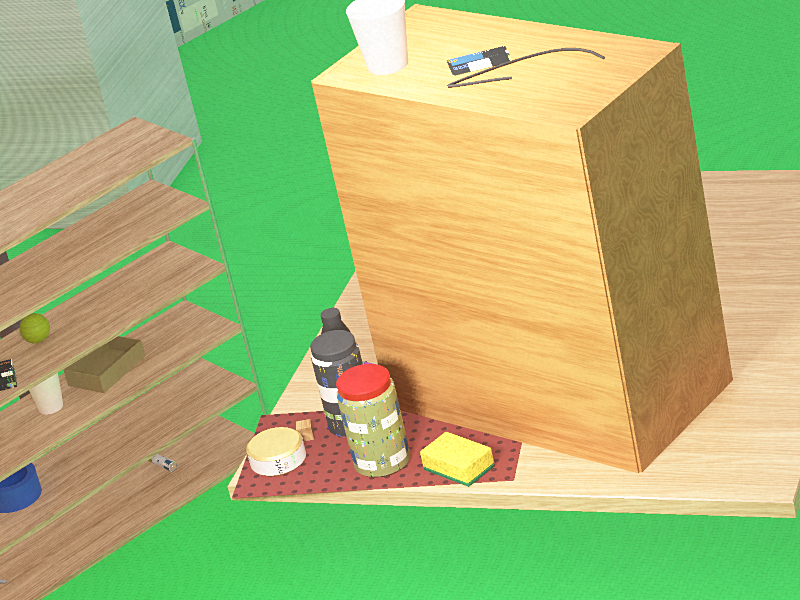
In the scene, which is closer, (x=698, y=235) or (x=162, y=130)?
(x=698, y=235)

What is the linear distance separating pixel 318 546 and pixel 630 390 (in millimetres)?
1433

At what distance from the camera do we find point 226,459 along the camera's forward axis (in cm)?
535.1

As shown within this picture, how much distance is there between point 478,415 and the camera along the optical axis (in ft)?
12.999

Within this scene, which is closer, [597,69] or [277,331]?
[597,69]

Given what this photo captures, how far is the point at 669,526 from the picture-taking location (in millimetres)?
4898

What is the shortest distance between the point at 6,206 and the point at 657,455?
159.2cm

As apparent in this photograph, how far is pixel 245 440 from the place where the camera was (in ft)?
17.705

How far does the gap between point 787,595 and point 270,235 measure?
1.871 meters

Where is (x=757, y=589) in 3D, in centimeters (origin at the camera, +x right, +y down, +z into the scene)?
(62.3, 50.4, 469.4)

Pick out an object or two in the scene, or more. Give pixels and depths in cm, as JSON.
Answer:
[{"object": "cube", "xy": [305, 429], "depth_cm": 403.7}, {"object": "card", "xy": [478, 60], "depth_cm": 375.9}]

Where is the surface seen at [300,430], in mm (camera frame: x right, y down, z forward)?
(-149, 196, 4038)

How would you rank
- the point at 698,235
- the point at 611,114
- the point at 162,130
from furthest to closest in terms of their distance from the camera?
the point at 162,130 > the point at 698,235 > the point at 611,114

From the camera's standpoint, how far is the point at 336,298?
5827 mm

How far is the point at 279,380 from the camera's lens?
5.586m

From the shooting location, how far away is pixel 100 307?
511.5 centimetres

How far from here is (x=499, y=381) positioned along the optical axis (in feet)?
12.770

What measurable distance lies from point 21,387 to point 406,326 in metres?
1.196
